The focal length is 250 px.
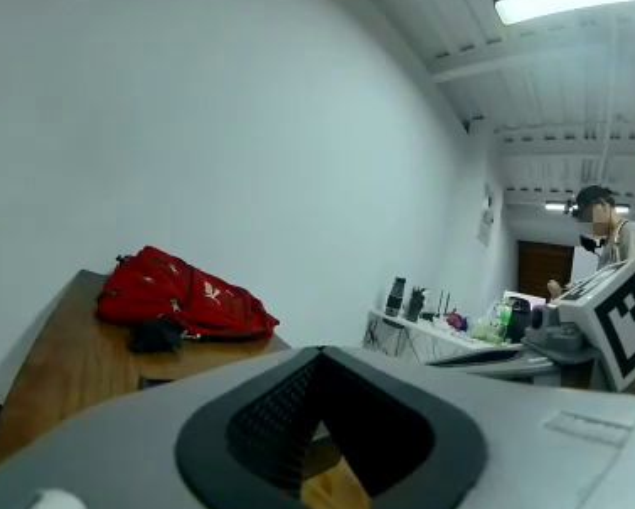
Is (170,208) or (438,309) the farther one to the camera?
(438,309)

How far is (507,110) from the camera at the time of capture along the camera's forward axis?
201.3 cm

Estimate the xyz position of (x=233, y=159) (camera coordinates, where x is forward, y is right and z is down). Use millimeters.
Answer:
(895, -321, -361)

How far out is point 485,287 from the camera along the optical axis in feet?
8.844

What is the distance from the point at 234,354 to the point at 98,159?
2.371 feet

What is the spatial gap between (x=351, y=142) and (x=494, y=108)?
6.667ft

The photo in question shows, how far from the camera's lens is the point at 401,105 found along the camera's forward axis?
1523 millimetres

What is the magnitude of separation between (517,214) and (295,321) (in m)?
4.724

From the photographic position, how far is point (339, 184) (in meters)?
1.265

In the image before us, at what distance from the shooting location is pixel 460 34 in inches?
54.52

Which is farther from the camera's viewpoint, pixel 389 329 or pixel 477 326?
pixel 389 329

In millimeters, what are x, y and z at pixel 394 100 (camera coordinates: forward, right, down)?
(1473, 524, -1013)

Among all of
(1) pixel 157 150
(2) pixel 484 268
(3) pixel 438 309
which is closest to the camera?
(1) pixel 157 150

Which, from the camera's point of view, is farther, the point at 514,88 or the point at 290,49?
the point at 514,88

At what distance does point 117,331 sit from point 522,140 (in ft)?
12.394

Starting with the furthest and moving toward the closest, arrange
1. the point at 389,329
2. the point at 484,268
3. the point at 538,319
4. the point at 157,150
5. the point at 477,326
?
the point at 484,268, the point at 389,329, the point at 477,326, the point at 157,150, the point at 538,319

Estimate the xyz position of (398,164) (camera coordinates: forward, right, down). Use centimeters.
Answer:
(157.5, 53.9, -58.9)

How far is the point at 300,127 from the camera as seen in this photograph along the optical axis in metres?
1.055

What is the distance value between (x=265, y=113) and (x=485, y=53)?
1.835m

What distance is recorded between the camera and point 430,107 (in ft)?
5.896

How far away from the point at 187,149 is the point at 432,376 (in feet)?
3.115

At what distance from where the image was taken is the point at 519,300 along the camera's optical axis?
2.459 meters

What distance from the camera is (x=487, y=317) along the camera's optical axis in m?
1.344
